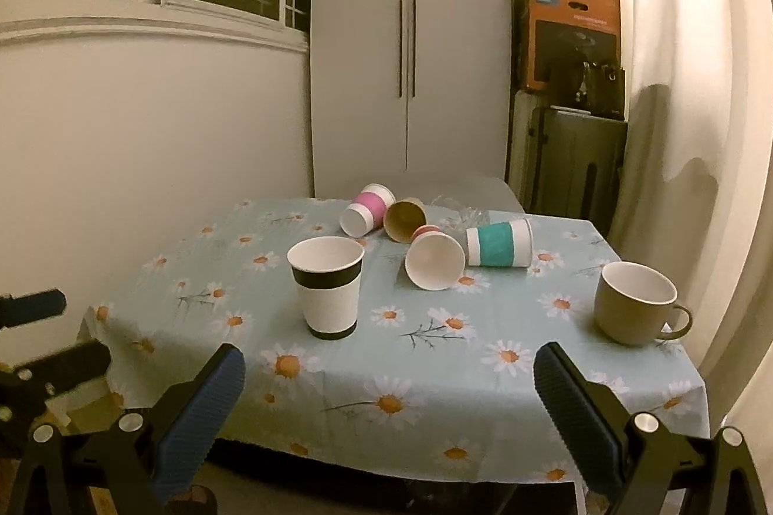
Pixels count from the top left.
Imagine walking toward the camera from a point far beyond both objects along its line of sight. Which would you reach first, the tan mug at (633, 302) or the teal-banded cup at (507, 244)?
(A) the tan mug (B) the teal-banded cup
B
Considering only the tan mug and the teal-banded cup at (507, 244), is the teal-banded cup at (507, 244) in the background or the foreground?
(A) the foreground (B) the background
B
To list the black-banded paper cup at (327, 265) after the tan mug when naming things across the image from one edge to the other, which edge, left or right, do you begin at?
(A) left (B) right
B
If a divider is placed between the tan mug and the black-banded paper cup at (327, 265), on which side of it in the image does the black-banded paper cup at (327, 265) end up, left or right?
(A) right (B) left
B
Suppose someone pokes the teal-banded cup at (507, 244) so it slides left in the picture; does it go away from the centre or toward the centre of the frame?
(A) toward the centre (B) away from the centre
A
